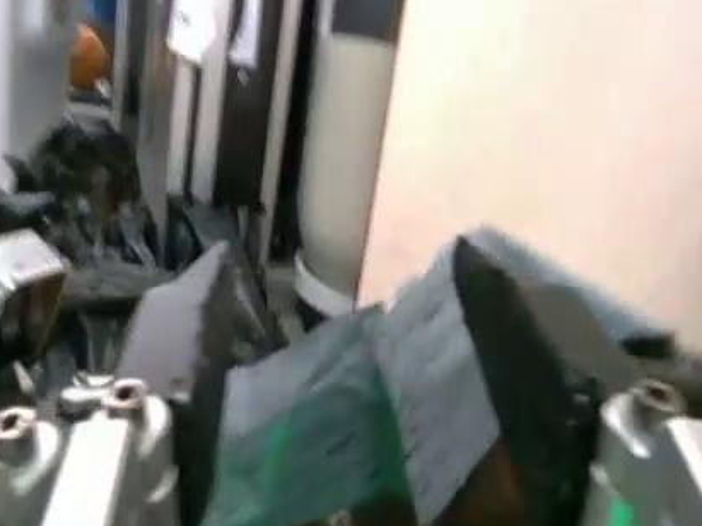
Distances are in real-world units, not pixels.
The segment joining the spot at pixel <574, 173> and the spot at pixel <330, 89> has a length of 24.8 inches.
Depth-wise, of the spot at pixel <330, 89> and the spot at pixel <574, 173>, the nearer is the spot at pixel <574, 173>.
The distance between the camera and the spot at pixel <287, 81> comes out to 45.3 inches.
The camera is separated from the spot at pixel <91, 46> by 83.6 inches.
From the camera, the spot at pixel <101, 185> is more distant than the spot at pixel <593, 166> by 21.0 inches.
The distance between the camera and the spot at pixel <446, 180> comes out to 27.4 inches.
